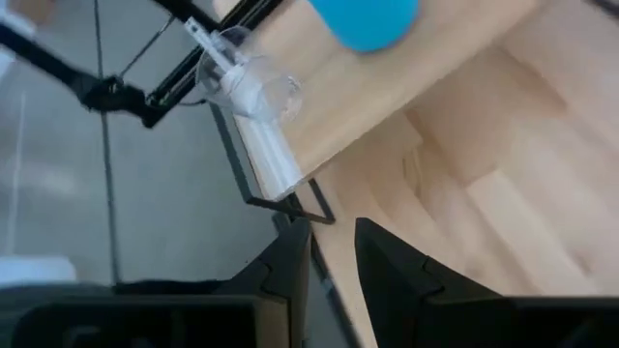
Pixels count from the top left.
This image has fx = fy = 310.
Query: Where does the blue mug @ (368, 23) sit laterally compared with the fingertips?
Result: right by 0.040 m
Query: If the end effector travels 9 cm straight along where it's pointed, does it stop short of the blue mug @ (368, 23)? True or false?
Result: true
